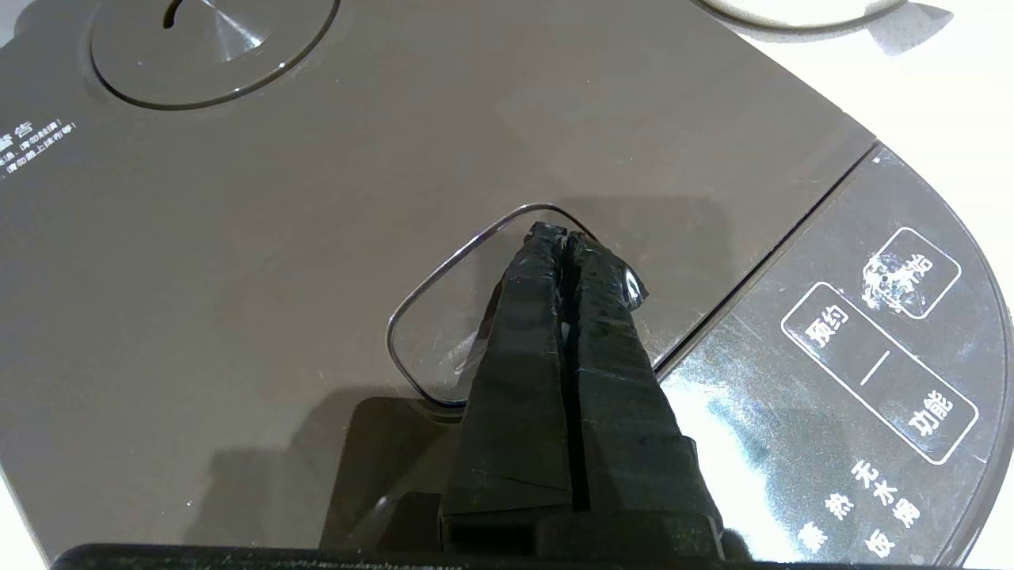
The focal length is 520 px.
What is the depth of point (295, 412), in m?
0.133
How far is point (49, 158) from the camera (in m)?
0.159
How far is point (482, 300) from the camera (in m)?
0.140
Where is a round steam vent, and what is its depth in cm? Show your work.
Pixel: (207, 47)
Opposite edges: (90, 55), (305, 55)
Size in the image = 305 - 90 = 215 px
Real size ≈ 7.1 cm
Depth = focal length · real size / size in the image = 520 · 7.1 / 215 = 17.2 cm
